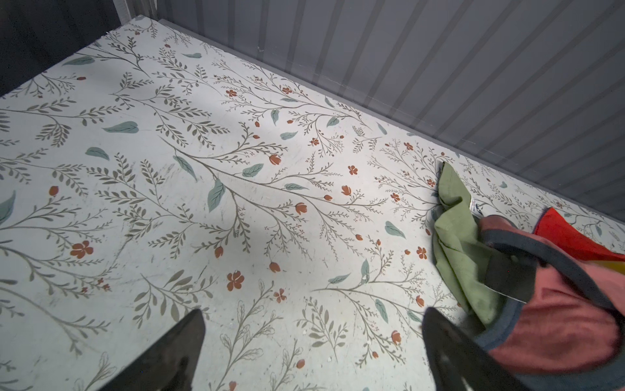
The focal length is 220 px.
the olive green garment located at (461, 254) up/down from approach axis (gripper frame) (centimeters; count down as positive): 9.2
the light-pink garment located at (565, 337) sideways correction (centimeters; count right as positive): 24.9
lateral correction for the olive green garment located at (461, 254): right
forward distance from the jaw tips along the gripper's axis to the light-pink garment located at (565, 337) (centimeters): 6.9
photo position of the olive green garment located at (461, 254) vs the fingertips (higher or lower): higher
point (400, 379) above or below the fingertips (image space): below
